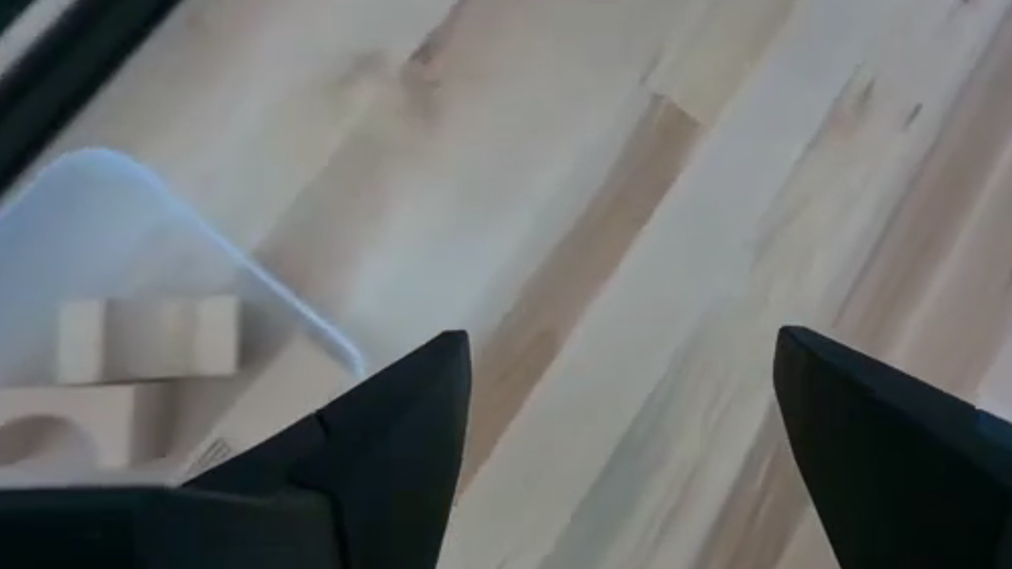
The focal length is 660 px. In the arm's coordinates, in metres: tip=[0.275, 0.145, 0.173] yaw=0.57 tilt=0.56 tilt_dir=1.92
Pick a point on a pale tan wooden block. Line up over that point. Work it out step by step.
Pale tan wooden block: at (116, 414)
Going straight down, the gripper lands at: (530, 372)
Error right in the image ≈ -0.153 m
Error up in the image ≈ -0.015 m
Image right, in the arm's axes = (cos(yaw), sin(yaw)) = (cos(0.57), sin(0.57)) = (0.842, 0.540)
Image up, in the arm's axes = (-sin(yaw), cos(yaw)) = (-0.540, 0.842)
Move = error right * image right + error up * image up = -0.153 * (0.842, 0.540) + (-0.015) * (-0.540, 0.842) = (-0.121, -0.095) m
New position = tip + move = (0.275, 0.145) + (-0.121, -0.095) = (0.154, 0.050) m
Length of the move = sqrt((-0.121)^2 + (-0.095)^2) = 0.154 m
Lined up before the move (within 0.02 m)? 0.154 >= 0.02, so no
